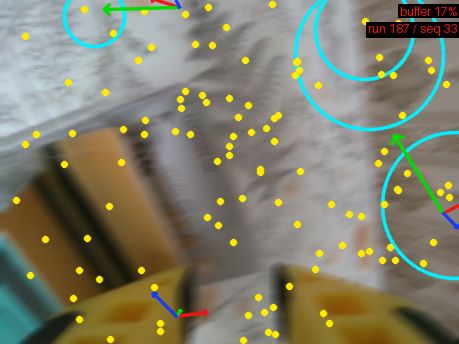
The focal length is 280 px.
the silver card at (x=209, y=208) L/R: left
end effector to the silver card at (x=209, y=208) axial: 33 mm
